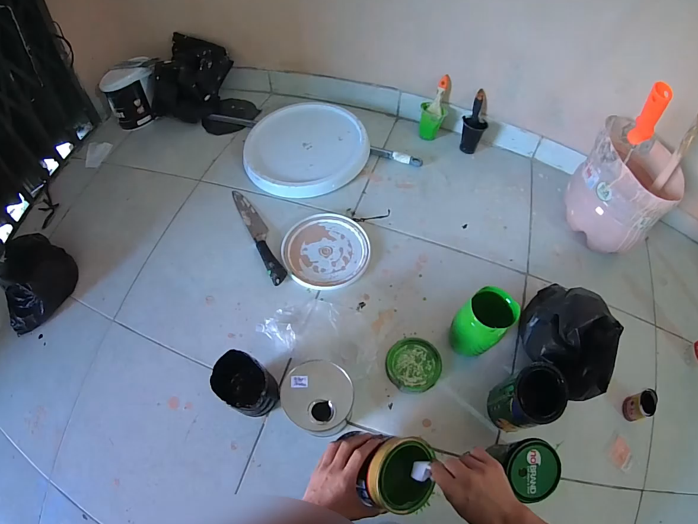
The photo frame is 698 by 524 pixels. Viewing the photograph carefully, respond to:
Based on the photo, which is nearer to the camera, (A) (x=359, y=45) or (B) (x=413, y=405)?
(B) (x=413, y=405)

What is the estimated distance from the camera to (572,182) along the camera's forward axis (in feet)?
2.418

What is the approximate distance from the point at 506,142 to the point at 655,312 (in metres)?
0.602

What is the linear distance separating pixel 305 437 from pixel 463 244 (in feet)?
1.632

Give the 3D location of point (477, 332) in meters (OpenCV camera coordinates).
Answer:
(0.201, 0.108, 0.539)

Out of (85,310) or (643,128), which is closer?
(643,128)

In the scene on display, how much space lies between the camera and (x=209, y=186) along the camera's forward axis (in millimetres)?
836

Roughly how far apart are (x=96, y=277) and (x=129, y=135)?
525 millimetres

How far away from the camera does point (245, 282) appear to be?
0.694 metres

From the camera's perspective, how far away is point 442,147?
2.999ft

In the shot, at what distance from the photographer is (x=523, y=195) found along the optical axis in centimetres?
83.3

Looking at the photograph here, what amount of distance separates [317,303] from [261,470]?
1.024 feet

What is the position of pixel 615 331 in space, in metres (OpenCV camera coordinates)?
(0.469, 0.110, 0.509)

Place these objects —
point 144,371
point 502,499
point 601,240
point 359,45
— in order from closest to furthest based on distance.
1. point 502,499
2. point 144,371
3. point 601,240
4. point 359,45

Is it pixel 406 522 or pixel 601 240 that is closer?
pixel 406 522

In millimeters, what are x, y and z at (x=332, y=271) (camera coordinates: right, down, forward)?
(-31, 18, 716)

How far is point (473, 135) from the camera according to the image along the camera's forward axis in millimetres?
854

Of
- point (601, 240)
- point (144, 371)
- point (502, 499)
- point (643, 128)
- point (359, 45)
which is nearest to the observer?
point (502, 499)

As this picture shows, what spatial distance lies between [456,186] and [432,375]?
457 mm

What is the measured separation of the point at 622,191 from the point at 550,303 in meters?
0.303

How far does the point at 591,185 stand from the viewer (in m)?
0.653

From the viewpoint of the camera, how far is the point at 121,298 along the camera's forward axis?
67.3 centimetres

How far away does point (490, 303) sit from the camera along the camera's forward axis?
0.536 meters
